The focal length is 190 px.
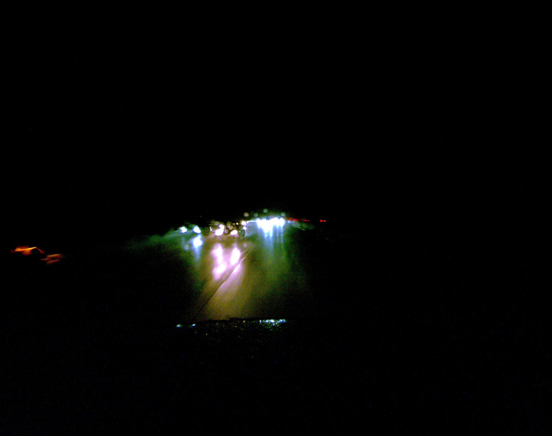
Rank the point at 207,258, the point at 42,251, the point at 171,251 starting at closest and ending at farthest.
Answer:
the point at 42,251
the point at 207,258
the point at 171,251

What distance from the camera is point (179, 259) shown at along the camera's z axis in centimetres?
859

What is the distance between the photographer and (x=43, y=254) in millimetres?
5050

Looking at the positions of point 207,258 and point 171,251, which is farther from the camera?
point 171,251

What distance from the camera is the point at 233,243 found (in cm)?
1388

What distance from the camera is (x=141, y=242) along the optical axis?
1615cm

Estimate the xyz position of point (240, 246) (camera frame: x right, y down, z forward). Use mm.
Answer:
(-2227, 1624, 11969)

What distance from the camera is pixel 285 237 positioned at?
54.3ft

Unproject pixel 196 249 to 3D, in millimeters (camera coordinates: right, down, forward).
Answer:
(-4705, 1708, 11322)

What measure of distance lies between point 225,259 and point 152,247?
24.1 feet

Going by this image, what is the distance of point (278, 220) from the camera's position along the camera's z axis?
73.4 m

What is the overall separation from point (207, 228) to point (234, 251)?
14.1 metres

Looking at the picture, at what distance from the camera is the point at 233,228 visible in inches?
570

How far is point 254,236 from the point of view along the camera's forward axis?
1852cm

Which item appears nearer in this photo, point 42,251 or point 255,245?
point 42,251

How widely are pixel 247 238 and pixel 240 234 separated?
1.78 meters

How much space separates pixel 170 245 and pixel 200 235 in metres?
7.54

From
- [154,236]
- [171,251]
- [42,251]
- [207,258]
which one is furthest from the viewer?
[154,236]

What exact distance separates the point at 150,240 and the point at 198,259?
12.4m

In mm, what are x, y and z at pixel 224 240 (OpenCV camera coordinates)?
(-3849, 1469, 14262)

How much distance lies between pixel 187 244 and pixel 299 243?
26.1 ft

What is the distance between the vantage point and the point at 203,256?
29.3 ft
